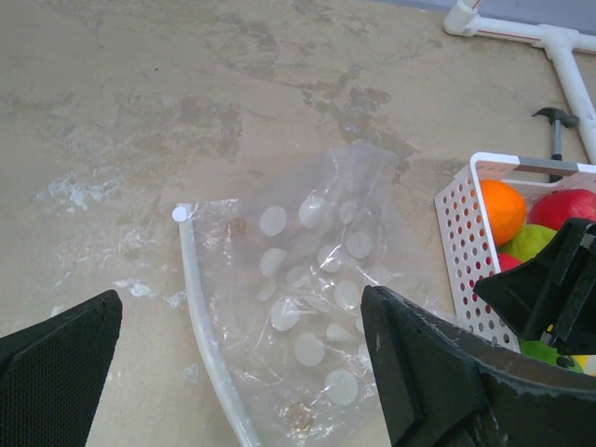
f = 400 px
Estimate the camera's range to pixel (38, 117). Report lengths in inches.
15.9 in

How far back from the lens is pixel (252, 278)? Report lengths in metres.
0.396 m

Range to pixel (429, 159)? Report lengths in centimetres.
53.1 cm

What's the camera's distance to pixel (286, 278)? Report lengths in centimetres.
41.2 cm

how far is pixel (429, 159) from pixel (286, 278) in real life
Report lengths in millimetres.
259 mm

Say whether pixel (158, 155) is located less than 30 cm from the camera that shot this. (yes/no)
no

